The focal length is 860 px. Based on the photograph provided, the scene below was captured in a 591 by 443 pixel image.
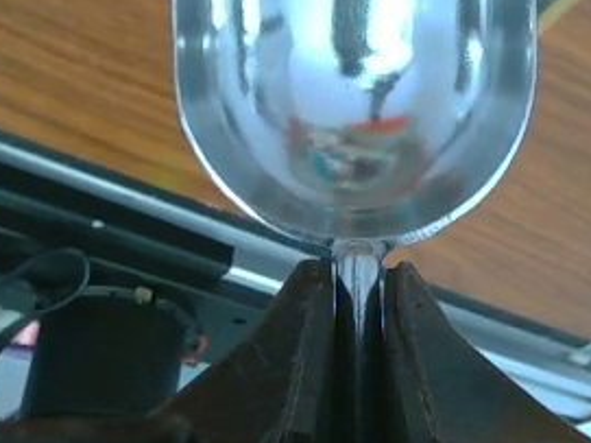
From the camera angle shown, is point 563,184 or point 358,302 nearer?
point 358,302

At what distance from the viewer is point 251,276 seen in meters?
0.390

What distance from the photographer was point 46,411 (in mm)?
341

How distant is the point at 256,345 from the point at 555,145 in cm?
21.9

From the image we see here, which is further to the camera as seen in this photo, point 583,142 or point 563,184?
point 563,184

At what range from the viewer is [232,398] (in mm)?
87

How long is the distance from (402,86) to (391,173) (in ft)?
0.044

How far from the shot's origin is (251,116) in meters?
0.132

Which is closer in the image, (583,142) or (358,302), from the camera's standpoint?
(358,302)

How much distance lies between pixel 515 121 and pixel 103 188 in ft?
0.791

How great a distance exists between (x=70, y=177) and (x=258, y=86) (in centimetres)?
22.7

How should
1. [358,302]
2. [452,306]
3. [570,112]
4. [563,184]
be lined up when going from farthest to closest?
[452,306], [563,184], [570,112], [358,302]

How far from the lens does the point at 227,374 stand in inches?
3.71

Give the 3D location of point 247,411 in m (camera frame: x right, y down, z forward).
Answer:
(-0.004, 0.018, 0.083)

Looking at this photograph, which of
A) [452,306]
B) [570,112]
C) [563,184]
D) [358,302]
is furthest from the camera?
[452,306]

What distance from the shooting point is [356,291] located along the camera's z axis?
124 mm

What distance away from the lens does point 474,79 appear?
0.131 m

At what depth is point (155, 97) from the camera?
285 mm

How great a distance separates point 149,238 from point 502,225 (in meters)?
0.146

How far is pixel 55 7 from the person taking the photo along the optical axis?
0.827 feet

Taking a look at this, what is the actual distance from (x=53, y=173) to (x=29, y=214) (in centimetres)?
2.1

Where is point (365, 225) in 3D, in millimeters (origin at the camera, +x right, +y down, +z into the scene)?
(11, 1, 132)

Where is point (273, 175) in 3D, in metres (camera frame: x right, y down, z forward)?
(-0.003, -0.007, 0.132)
